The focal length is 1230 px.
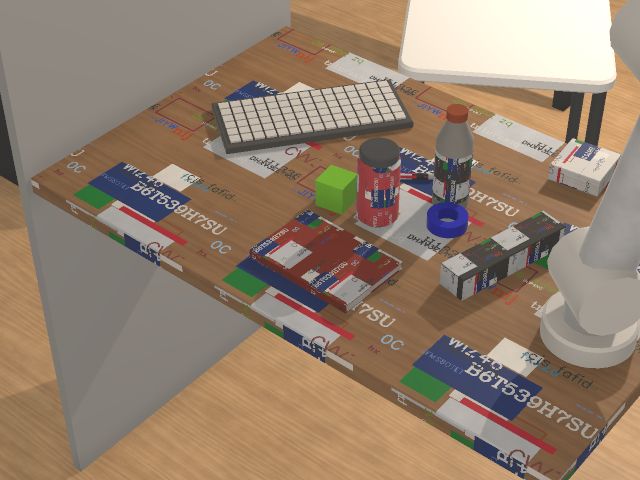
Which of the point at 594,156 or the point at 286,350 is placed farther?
the point at 286,350

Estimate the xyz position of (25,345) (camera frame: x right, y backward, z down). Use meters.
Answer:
(-0.605, -2.531, 0.217)

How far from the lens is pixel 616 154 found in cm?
185.0

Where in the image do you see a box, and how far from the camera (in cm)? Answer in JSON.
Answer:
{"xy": [584, 167], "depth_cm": 182.5}

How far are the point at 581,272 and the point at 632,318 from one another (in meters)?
0.090

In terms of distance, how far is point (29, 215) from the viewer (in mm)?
1896

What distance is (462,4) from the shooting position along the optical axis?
269.3 cm

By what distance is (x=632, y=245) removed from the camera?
4.761 feet

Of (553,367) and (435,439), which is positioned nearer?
(553,367)

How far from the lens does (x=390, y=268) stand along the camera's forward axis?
1673 mm

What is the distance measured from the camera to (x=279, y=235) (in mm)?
1728

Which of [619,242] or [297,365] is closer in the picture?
[619,242]

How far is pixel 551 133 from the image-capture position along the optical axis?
10.229 feet

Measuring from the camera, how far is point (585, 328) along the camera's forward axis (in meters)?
1.501

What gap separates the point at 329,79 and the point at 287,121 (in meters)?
0.166

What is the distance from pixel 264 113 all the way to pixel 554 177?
46.7 centimetres

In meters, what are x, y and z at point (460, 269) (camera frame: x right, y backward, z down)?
(0.186, -1.634, 0.039)

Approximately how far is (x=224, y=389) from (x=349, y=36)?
4.588 feet

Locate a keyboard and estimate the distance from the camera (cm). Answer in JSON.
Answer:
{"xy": [310, 116], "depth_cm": 195.1}
